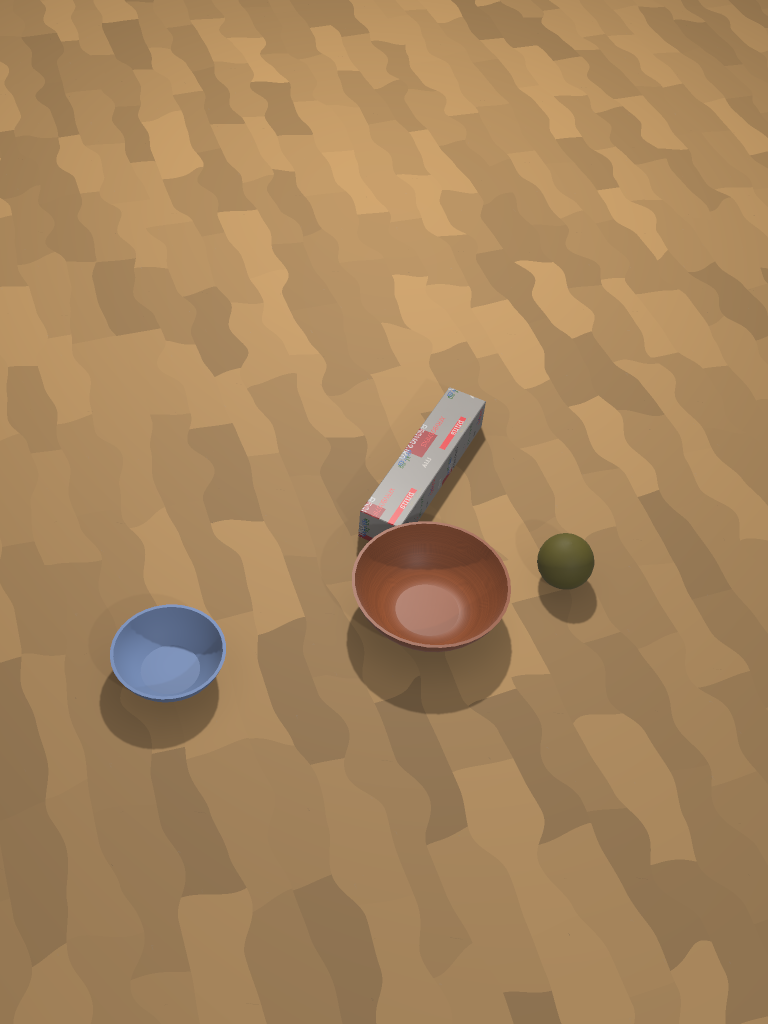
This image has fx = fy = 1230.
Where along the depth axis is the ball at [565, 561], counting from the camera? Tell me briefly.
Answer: Depth: 3.9 feet.
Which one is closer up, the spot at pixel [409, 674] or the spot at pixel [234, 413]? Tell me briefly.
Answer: It's the spot at pixel [409, 674].
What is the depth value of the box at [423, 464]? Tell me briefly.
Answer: Its depth is about 4.2 feet.
